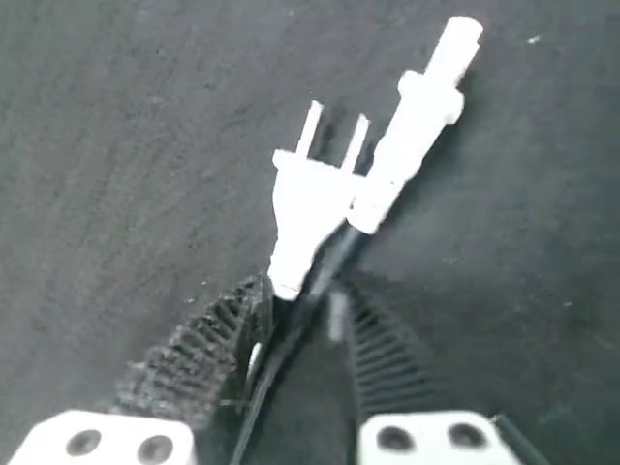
Q1. Please compute the straight-line distance between the white plug seen at (x=308, y=203) and the point at (x=415, y=366).
A1. 4.5 cm.

Q2. Please compute the straight-line distance between the point at (x=542, y=303) and the point at (x=177, y=325).
A2. 9.7 cm.

Q3. Please compute the straight-line distance between the point at (x=470, y=209) and the point at (x=480, y=98).
A3. 2.8 cm.

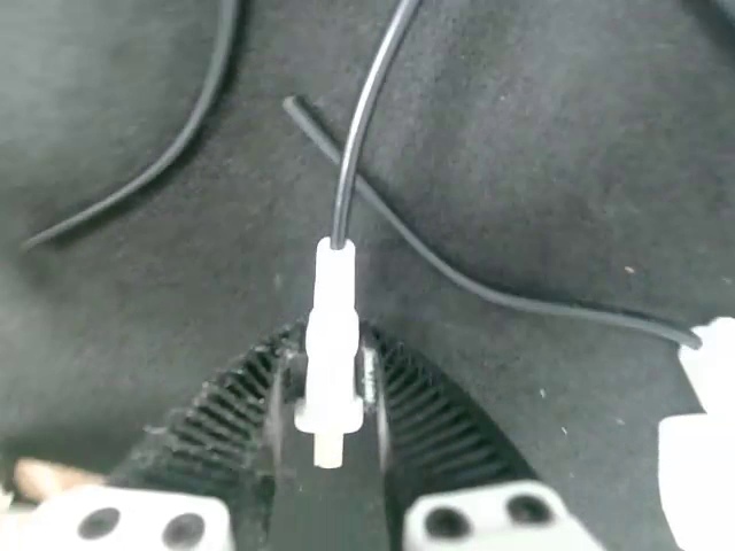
Q4. Please compute the straight-line distance between the white plug seen at (x=331, y=304) and the point at (x=433, y=79).
A4. 5.8 cm.

Q5. Please compute the straight-line distance between the point at (x=258, y=56) and the point at (x=716, y=253).
A5. 12.8 cm.

Q6. Please compute the straight-line distance between the point at (x=190, y=132) and the point at (x=347, y=334).
A6. 6.3 cm.

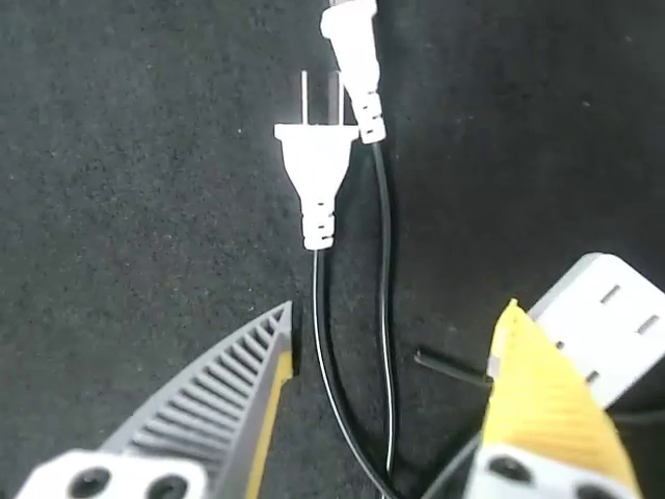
Q7. Please compute the straight-line distance between the black desk seen at (x=125, y=157) and the point at (x=141, y=252).
A7. 3.0 cm.

Q8. Please compute the straight-line distance between the white outlet socket seen at (x=608, y=311) and the loose white two-prong plug seen at (x=313, y=165).
A8. 9.2 cm.

Q9. Please compute the straight-line distance between the point at (x=100, y=85) and the point at (x=139, y=266).
A9. 5.8 cm.

